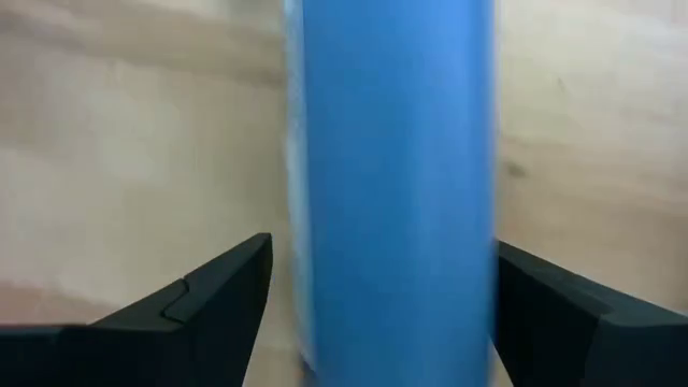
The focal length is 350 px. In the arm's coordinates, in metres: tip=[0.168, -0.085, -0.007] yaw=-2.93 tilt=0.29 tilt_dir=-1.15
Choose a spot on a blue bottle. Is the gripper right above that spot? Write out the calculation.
Blue bottle: at (389, 183)
Spot straight below the gripper: (375, 250)
Offset right in the picture ≈ 0.001 m
Offset up in the picture ≈ 0.023 m
Picture right, in the arm's axes = (cos(yaw), sin(yaw)) = (cos(-2.93), sin(-2.93)) = (-0.978, -0.210)
Picture up, in the arm's axes = (-sin(yaw), cos(yaw)) = (0.210, -0.978)
Move = offset right × picture right + offset up × picture up = 0.001 × (-0.978, -0.210) + 0.023 × (0.210, -0.978) = (0.004, -0.023) m
Target = tip + move = (0.168, -0.085) + (0.004, -0.023) = (0.172, -0.108) m
Distance to move = √(0.004² + (-0.023)²) = 0.023 m
Lined up (within 0.02 m)? 0.023 ≥ 0.02, so no
